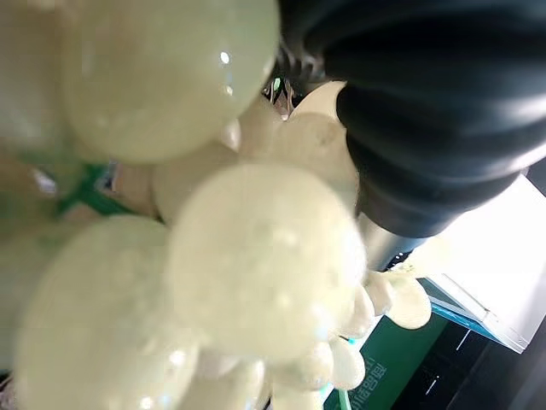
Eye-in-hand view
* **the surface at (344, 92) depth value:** 6.1 cm
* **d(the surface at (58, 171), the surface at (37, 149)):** 0.8 cm
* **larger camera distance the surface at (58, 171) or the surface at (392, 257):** the surface at (392, 257)
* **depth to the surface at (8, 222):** 6.0 cm
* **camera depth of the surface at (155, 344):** 5.3 cm
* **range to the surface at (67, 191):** 6.7 cm
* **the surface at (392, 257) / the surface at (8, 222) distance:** 10.4 cm
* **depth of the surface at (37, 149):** 6.5 cm
